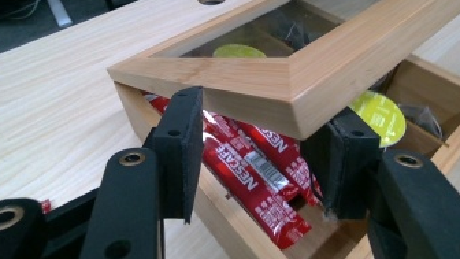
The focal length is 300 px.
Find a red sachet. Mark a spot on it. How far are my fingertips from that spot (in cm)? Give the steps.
Where the fingertips would meet: pixel (254, 117), depth: about 11.4 cm
Red sachet: pixel (282, 224), depth: about 18.1 cm
Ahead = object depth - fingertip depth = 18.1 - 11.4 = 6.7 cm
Right of the fingertips: about 2.3 cm
Down from the fingertips: about 7.0 cm
Straight-line distance = sqrt(ahead^2 + right^2 + down^2) = sqrt(6.7^2 + 2.3^2 + 7.0^2) = 10.0 cm
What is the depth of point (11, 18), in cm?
173.2
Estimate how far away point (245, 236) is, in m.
0.167
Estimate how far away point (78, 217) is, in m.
0.064
